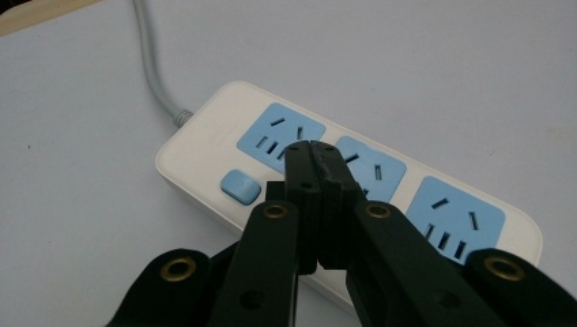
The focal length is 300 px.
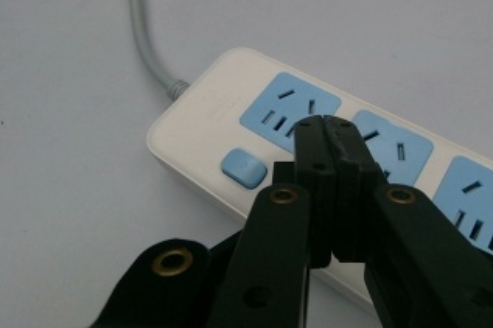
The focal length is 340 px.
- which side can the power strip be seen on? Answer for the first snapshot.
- Right
